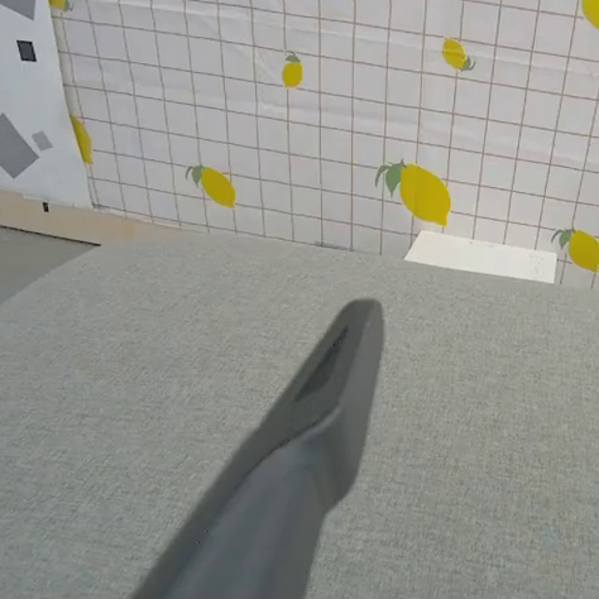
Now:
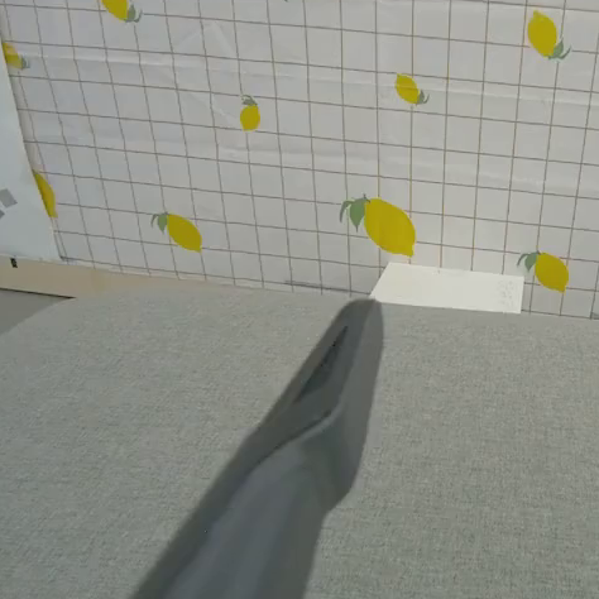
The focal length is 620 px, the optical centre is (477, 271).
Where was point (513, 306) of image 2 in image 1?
[544, 282]
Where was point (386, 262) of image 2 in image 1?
[418, 230]
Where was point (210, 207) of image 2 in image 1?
[245, 163]
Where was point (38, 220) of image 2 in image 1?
[73, 165]
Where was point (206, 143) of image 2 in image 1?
[246, 98]
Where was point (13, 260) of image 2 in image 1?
[45, 205]
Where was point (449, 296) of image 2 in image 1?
[481, 268]
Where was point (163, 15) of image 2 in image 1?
out of view
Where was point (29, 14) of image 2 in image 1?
out of view
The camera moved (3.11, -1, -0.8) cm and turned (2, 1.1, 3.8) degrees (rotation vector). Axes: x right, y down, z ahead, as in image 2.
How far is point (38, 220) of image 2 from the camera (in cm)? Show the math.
Match in image 1: (73, 165)
Lens distortion: too large to triangulate
Estimated depth ≈ 102.0 cm
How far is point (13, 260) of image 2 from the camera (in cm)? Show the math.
Match in image 1: (45, 205)
Lens distortion: too large to triangulate
Estimated depth ≈ 106.8 cm
